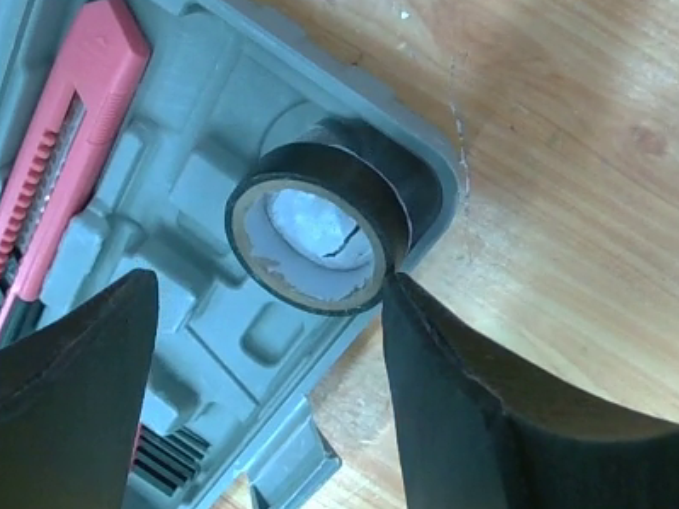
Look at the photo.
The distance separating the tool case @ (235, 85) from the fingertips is 5.9 centimeters.
